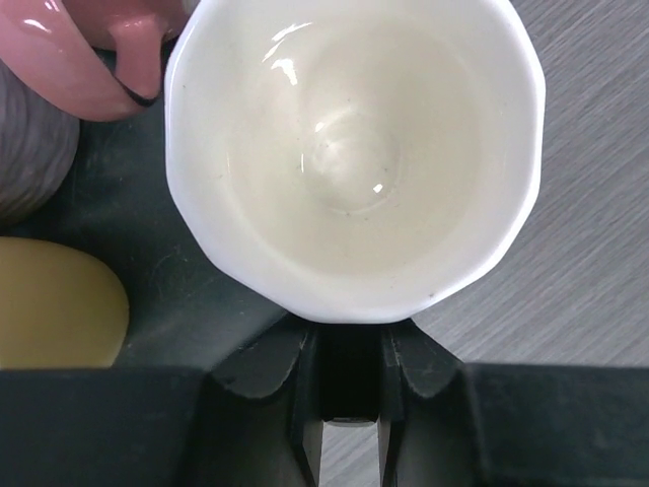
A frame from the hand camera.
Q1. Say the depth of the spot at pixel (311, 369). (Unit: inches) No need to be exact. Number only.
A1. 4

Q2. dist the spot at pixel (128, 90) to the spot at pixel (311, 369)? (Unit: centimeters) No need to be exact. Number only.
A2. 9

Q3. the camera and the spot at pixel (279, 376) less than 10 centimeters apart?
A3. Yes

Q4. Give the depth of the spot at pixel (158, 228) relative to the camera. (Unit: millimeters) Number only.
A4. 209

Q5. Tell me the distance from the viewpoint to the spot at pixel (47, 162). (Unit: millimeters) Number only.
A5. 183

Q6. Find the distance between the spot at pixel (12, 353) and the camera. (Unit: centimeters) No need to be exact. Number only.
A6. 12

